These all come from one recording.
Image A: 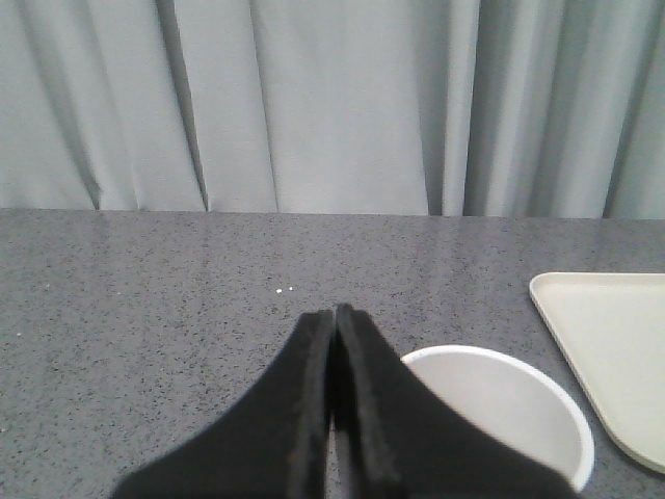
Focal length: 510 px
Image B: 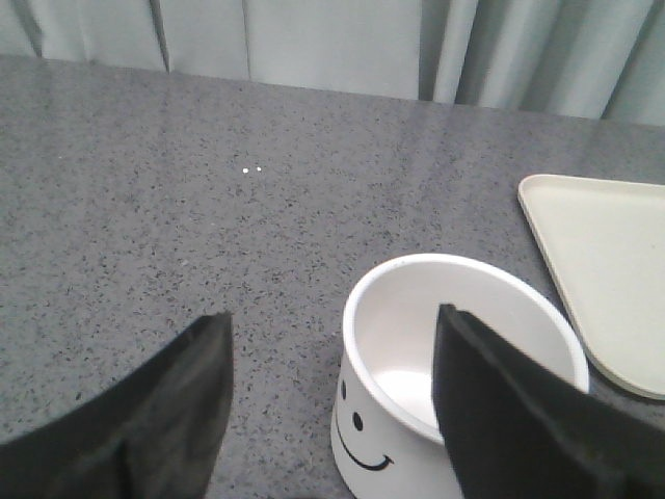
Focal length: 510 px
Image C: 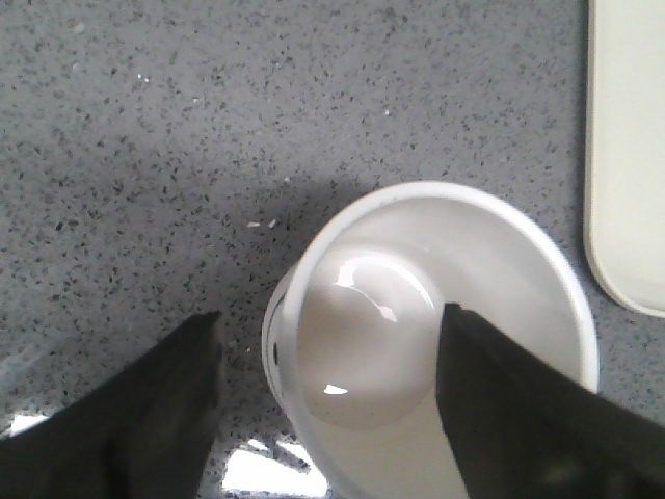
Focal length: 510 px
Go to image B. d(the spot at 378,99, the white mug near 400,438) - 17.2 inches
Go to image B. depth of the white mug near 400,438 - 6.9 inches
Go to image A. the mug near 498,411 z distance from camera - 10.5 inches
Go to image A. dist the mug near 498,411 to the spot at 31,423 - 11.3 inches
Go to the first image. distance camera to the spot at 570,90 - 23.4 inches
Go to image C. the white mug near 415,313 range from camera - 8.9 inches
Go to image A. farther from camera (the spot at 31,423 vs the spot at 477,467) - the spot at 31,423
